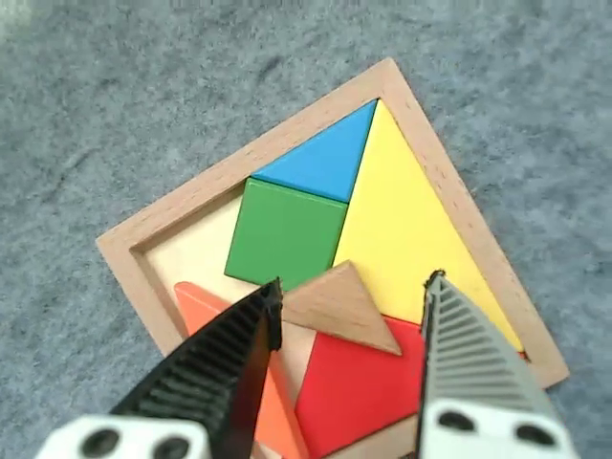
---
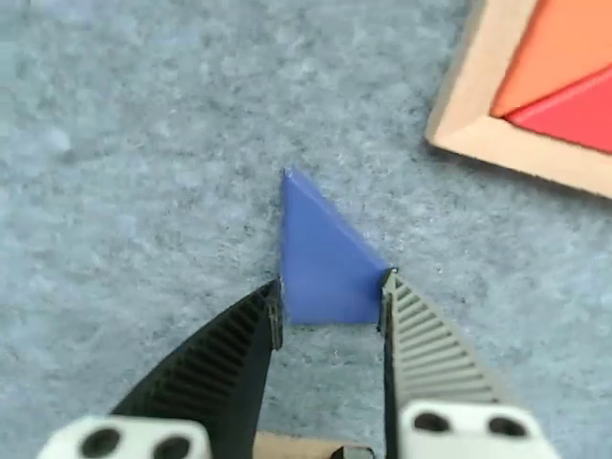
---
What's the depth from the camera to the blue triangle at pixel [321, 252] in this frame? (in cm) 12.0
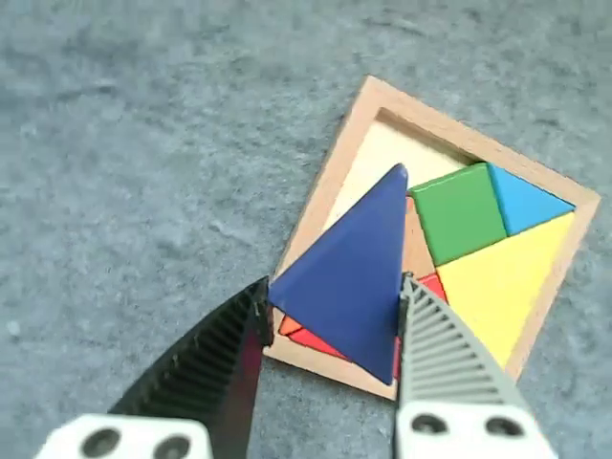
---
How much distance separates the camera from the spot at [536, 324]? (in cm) 19.4
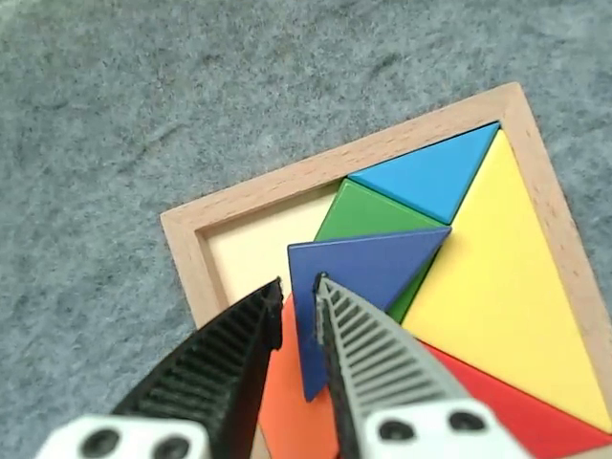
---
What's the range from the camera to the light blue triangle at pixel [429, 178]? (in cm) 13.1
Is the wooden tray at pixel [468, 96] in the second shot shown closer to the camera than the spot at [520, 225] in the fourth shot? yep
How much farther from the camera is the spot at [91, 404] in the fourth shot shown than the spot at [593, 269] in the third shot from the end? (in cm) 2.7
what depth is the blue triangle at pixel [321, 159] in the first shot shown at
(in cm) 14.3
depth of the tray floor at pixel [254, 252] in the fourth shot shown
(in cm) 14.6
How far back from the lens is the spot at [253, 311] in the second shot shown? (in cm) 11.3
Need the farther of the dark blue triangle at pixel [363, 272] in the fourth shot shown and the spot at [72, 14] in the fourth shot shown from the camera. spot at [72, 14] in the fourth shot shown
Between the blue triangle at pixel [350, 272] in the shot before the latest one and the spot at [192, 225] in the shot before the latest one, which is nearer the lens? blue triangle at pixel [350, 272] in the shot before the latest one
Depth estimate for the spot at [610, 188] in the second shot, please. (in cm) 10.8
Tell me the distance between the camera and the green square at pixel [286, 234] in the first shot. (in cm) 14.6
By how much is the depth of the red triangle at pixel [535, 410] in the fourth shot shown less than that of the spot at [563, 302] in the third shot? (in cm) 7.8
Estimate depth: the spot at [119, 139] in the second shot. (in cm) 11.2
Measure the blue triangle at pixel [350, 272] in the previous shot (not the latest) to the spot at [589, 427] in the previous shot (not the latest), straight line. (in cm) 17.9
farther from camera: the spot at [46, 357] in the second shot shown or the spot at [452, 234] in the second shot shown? spot at [46, 357] in the second shot shown
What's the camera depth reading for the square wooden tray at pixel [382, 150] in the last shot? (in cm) 13.4
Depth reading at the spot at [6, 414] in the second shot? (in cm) 16.2
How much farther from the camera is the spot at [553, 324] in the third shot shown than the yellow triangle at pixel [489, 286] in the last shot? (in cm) 7.7
